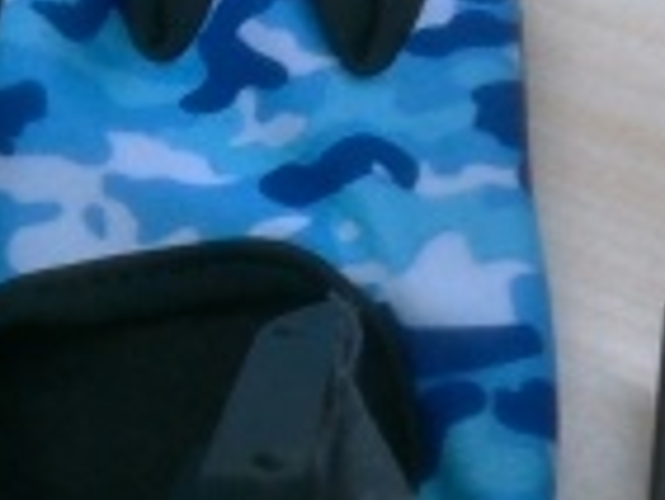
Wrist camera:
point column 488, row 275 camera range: 0.107 meters
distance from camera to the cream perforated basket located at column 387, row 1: not in this picture
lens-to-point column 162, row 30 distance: 0.133 meters
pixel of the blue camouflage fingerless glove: column 195, row 153
